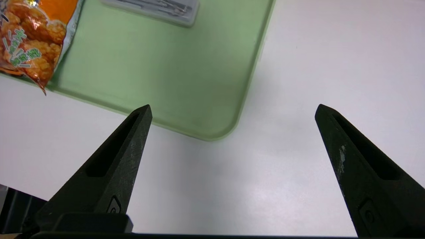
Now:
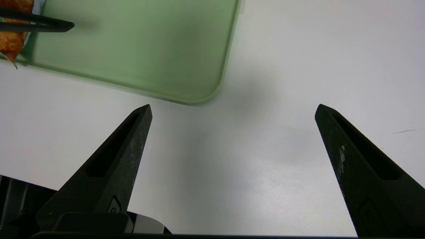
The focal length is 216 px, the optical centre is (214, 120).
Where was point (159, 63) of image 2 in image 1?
[181, 98]
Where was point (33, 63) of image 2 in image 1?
[59, 88]
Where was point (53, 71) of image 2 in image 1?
[77, 98]
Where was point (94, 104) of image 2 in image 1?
hidden
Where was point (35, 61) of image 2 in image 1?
[61, 86]
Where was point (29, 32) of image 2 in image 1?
[59, 61]
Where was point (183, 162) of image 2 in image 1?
[197, 194]
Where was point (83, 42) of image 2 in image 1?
[109, 72]
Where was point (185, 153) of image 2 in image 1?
[199, 185]
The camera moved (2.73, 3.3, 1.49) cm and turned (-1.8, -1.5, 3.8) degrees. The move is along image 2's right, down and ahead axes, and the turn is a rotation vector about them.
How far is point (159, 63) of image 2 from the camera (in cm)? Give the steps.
Same point in image 1: (181, 98)
Lens distortion: small
Without the rotation = (181, 98) rotated by (1.8, 1.5, -3.8) degrees = (185, 93)
Disparity in y = 93 − 63 = 30 px
Pixels from centre = 93 − 120 = -27 px
Depth = (focal length × move down − pixels from centre × move ahead) / disparity = (216 × 3.3 − (-27) × 1.49) / 30 = (712.8 − (-40.23)) / 30 = 753.03 / 30 = 25.1 cm
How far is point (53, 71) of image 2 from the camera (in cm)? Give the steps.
Same point in image 1: (77, 98)
Lens distortion: small
Without the rotation = (77, 98) rotated by (1.8, 1.5, -3.8) degrees = (83, 100)
Disparity in x = 83 − 53 = 30 px
Pixels from centre = 83 − 214 = -131 px
Depth = (focal length × move right − pixels from centre × move ahead) / disparity = (216 × 2.73 − (-131) × 1.49) / 30 = (589.68 − (-195.19)) / 30 = 784.87 / 30 = 26.2 cm
